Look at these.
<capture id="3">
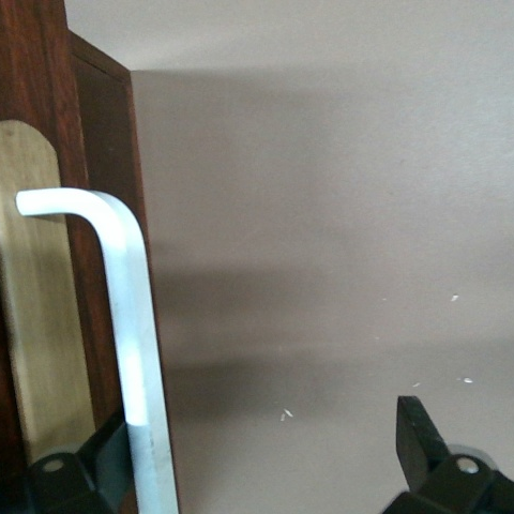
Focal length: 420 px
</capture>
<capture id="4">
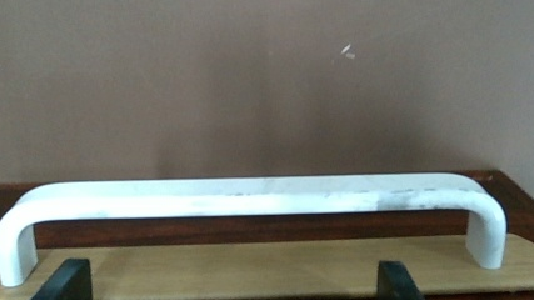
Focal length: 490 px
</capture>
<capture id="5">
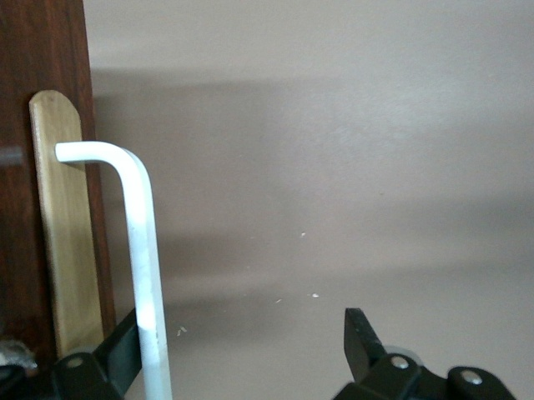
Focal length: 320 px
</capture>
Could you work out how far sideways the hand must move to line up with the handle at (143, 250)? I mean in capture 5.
4 cm to the left
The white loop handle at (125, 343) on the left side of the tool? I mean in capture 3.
Yep
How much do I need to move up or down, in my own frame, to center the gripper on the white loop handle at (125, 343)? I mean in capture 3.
4 cm up
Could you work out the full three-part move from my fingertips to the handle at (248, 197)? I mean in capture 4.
0 cm to the right, then 3 cm up, then 0 cm forward
